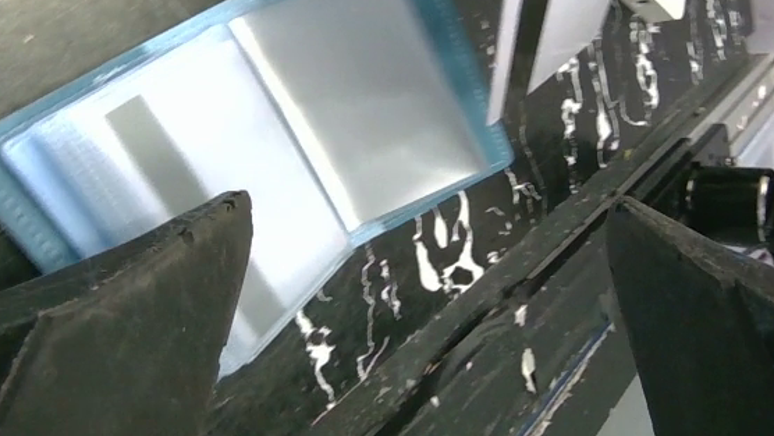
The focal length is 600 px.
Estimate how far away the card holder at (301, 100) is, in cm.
20.0
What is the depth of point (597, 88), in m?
0.392
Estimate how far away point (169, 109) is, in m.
0.175
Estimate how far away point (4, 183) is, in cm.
15.3
